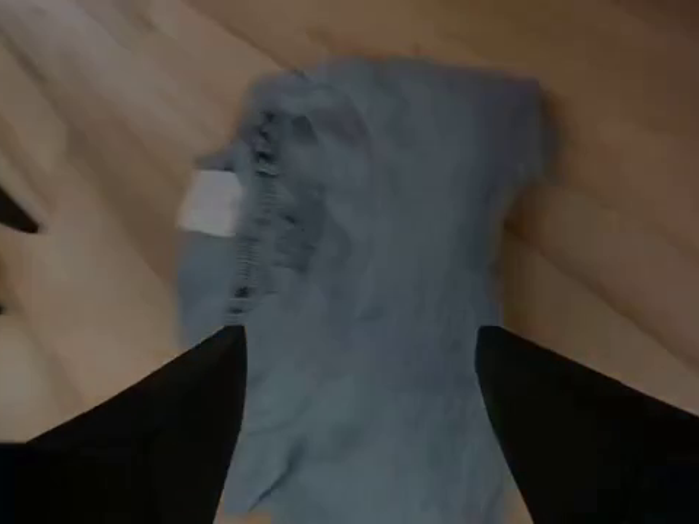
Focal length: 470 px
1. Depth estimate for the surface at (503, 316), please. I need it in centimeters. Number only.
22.6
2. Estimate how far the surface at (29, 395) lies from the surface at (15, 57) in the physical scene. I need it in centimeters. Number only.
29.4
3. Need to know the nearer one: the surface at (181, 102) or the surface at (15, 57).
surface at (181, 102)
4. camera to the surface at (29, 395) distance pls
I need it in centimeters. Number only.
36.0
